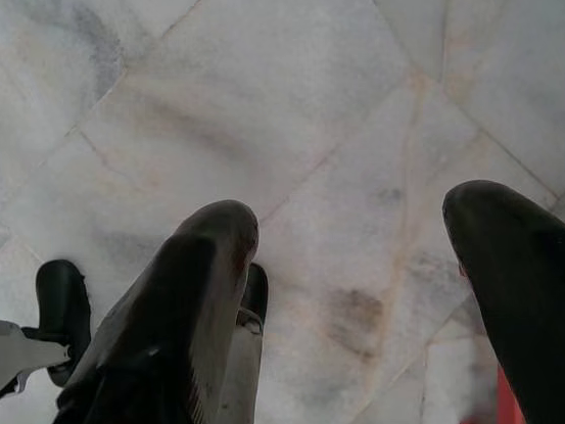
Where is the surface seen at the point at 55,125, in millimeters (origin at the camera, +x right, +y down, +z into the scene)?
(-360, -138, 663)

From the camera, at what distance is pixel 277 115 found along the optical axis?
0.659 metres

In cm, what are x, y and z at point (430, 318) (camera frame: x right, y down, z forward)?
(23.5, 16.8, 64.9)

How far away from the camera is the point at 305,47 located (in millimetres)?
659

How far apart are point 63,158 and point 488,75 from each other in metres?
0.693

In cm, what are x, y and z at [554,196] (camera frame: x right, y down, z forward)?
(43.9, -2.5, 65.5)

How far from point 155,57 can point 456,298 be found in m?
0.612

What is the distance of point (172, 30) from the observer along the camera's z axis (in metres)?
0.663

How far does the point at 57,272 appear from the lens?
64.1 cm

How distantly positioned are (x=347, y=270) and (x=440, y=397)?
252mm

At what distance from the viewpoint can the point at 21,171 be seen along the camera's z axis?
66.4cm

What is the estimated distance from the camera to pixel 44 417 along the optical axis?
26.39 inches

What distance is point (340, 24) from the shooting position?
25.93 inches

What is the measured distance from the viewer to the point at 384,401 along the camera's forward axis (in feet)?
2.133

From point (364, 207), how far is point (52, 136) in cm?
50.7

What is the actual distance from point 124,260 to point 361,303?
38.3cm

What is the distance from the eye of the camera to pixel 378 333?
651 millimetres

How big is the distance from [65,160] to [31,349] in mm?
295
